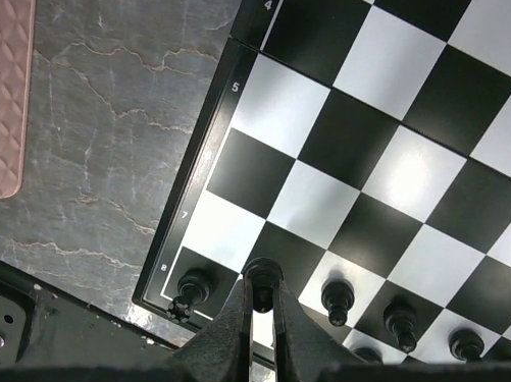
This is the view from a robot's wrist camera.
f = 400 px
In normalised coordinates running from -1 at the left edge to +1 at the right edge, is the black pawn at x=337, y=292's horizontal coordinate positive or negative?
positive
Which side edge of the image, left or right, would the black pawn reach if pushed sideways along the longest route out?
left
